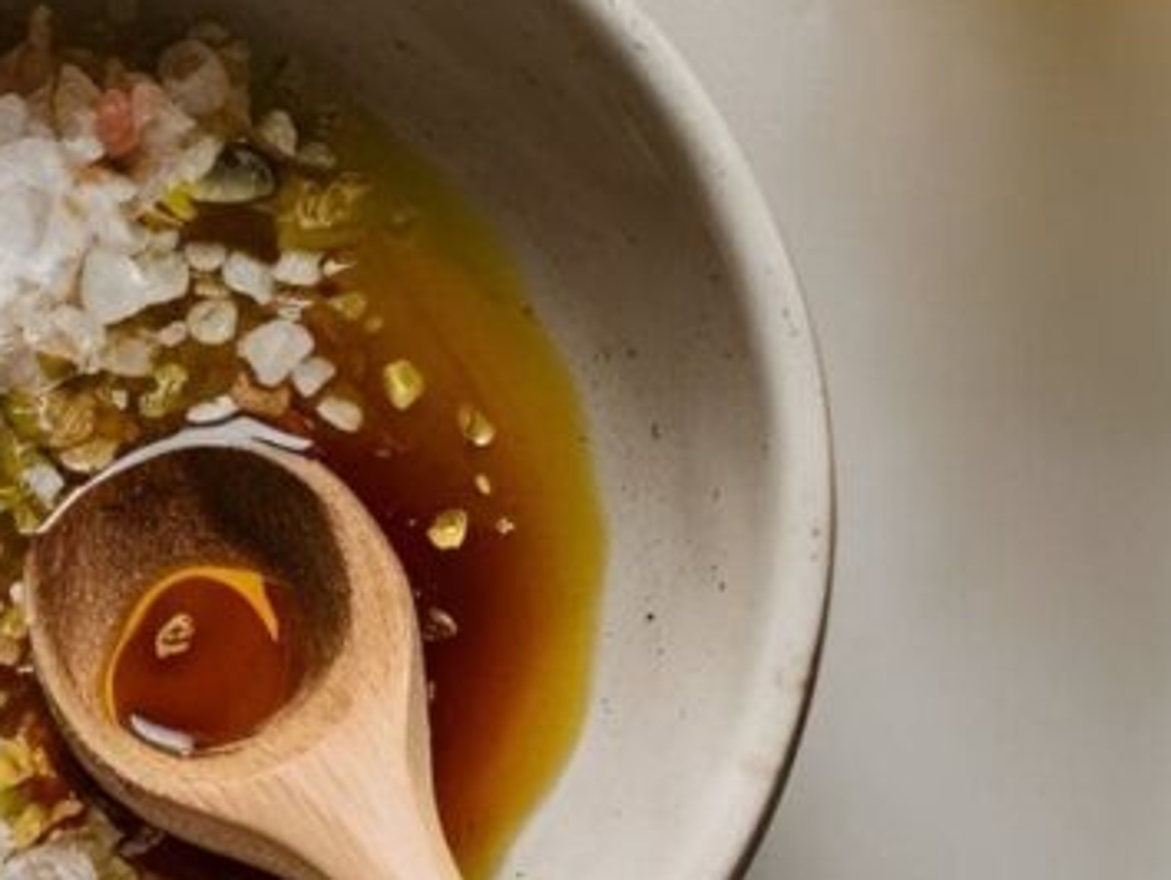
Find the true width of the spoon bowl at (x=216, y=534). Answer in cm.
3.2 centimetres
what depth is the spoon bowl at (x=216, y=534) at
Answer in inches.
18.1 inches
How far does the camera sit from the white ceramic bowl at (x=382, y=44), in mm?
464 millimetres
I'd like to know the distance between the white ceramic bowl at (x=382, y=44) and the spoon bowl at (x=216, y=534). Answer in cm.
4.6 centimetres
